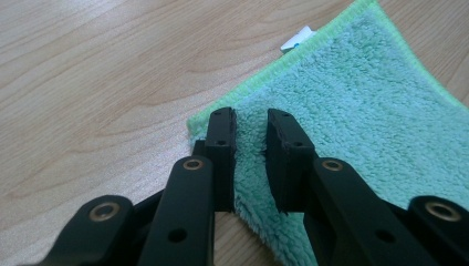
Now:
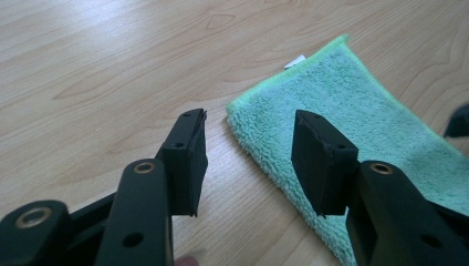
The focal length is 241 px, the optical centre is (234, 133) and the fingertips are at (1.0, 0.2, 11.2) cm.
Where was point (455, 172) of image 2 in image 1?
out of view
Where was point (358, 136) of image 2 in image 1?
[391, 154]
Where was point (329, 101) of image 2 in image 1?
[346, 99]
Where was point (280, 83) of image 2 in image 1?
[270, 81]
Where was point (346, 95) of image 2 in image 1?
[373, 89]
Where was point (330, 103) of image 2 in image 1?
[348, 103]
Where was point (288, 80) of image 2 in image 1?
[282, 74]
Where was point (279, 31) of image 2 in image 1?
out of view
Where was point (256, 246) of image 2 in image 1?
out of view
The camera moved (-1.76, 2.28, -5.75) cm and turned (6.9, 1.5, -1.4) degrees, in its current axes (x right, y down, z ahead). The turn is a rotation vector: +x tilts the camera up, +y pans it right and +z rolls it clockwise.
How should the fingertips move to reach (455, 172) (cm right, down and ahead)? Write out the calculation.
In image 1: out of view, so can't triangulate
Estimated depth ~ 16.5 cm
Right of the camera ~ 15.3 cm
Down from the camera ~ 2.7 cm
Offset = (right, down, depth) - fingertips = (15.3, 2.7, 16.5) - (1.0, 0.2, 11.2) = (14.3, 2.5, 5.3) cm
Between the fingers? no
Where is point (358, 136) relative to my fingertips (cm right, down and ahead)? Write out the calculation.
In image 1: (391, 154)
Lens distortion: small
Corrected for the turn = (391, 154) rotated by (-6.9, -1.5, 1.4) degrees = (384, 187)
Shift in y = 187 - 136 = 51 px
Pixels from centre = 187 - 133 = 54 px
Depth = (focal length * move down - pixels from centre * move ahead) / shift = (241 * 2.28 - 54 * (-5.75)) / 51 = (549.48 - (-310.5)) / 51 = 859.98 / 51 = 16.9 cm
Right of the camera = (x - centre x) * depth / focal length = (358 - 234) * 16.9 / 241 = 8.7 cm
Down from the camera = (y - centre y) * depth / focal length = (136 - 133) * 16.9 / 241 = 0.2 cm
Offset = (right, down, depth) - fingertips = (8.7, 0.2, 16.9) - (1.0, 0.2, 11.2) = (7.7, 0.0, 5.7) cm
Between the fingers? no
